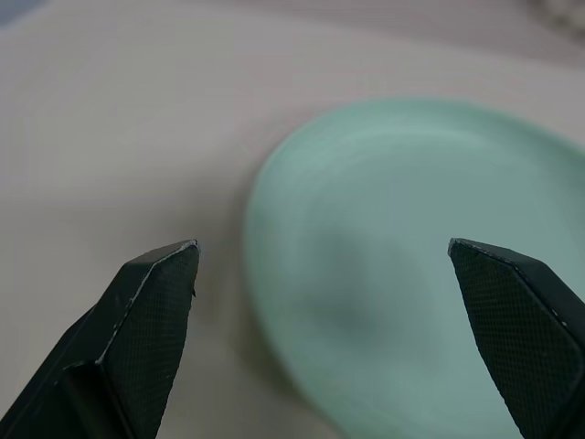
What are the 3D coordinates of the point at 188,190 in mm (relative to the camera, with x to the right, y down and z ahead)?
(-49, -15, 170)

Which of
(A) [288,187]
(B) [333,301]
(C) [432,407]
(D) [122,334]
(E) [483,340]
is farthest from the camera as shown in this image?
(A) [288,187]

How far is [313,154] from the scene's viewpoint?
18.8 centimetres

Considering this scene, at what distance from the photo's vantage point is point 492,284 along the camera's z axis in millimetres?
82

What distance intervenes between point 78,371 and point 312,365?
8.0 cm

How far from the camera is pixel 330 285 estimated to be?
0.14 m

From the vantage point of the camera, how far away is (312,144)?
0.19 m

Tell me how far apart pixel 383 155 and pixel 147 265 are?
154mm

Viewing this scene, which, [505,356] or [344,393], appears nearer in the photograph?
[505,356]

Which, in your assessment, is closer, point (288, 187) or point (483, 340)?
point (483, 340)

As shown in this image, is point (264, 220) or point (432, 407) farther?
point (264, 220)

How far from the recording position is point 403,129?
0.670 ft

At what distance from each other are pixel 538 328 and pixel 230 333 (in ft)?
0.29

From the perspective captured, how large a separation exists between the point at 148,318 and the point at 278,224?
0.315 feet

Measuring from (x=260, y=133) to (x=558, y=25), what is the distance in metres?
0.35

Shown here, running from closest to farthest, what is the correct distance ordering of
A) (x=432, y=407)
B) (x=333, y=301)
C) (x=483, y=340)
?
(x=483, y=340) → (x=432, y=407) → (x=333, y=301)

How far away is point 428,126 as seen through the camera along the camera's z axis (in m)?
0.21

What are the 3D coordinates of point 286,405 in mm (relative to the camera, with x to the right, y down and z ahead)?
(-2, 57, 110)

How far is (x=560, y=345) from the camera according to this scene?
61 millimetres

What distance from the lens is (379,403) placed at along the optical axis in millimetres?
114

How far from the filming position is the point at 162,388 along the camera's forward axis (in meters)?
0.07

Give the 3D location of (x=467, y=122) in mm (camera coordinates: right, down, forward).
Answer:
(103, -59, 211)

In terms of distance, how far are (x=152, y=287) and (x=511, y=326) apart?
0.07 meters
